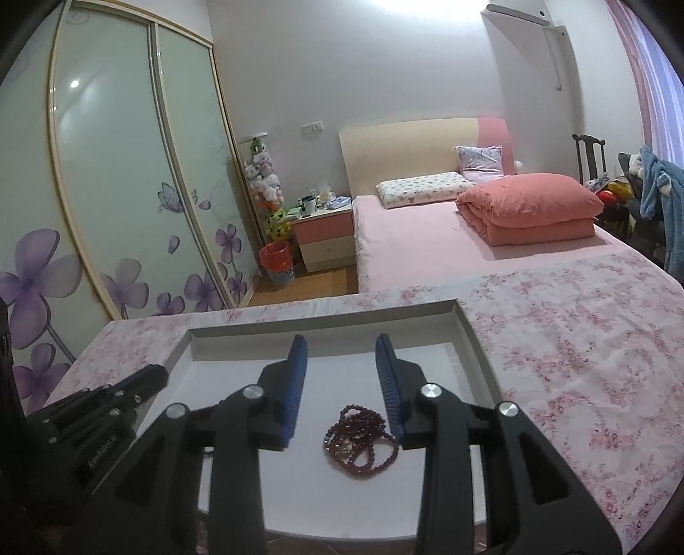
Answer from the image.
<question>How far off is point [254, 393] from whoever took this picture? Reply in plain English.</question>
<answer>Depth: 3.0 inches.</answer>
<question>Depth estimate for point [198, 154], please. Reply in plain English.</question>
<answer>56.9 inches, roughly.</answer>
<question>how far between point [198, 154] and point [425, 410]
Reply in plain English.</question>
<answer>Close to 75.1 inches.</answer>
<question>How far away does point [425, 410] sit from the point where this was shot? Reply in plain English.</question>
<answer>Point [425, 410] sits about 2.8 inches away.</answer>
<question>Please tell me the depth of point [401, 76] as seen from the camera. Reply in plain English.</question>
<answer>Looks like 64.3 inches.</answer>
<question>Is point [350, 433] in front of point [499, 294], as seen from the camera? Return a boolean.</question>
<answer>True</answer>
